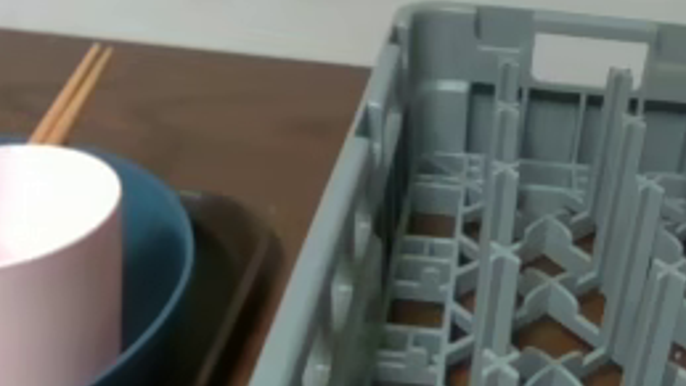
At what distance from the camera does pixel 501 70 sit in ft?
1.462

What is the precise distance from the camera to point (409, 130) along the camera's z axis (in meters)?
0.435

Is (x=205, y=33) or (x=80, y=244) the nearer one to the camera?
(x=80, y=244)

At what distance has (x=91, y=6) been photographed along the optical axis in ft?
2.141

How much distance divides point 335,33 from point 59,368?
0.377m

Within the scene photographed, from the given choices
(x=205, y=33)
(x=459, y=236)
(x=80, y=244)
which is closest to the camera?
(x=80, y=244)

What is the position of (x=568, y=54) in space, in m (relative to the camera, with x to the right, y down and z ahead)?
(0.143, -0.088, 0.531)

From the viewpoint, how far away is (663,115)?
1.432ft

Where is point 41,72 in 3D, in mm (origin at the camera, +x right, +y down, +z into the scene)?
(-197, -80, 607)

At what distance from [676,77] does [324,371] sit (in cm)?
27.6

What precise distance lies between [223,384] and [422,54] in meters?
0.199

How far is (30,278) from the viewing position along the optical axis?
0.271m

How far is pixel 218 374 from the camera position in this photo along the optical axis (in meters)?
0.350

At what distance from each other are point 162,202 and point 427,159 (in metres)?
0.154

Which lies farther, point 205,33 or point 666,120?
point 205,33

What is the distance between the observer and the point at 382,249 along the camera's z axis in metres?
0.363

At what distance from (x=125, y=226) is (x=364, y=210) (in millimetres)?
127

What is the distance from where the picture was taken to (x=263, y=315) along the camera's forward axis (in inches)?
14.98

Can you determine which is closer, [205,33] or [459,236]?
[459,236]

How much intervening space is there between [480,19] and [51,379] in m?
0.266

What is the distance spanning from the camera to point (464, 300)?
377 millimetres

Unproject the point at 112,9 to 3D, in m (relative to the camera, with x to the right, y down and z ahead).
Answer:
(-0.162, -0.132, 0.649)

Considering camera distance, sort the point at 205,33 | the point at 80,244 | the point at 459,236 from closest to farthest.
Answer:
1. the point at 80,244
2. the point at 459,236
3. the point at 205,33
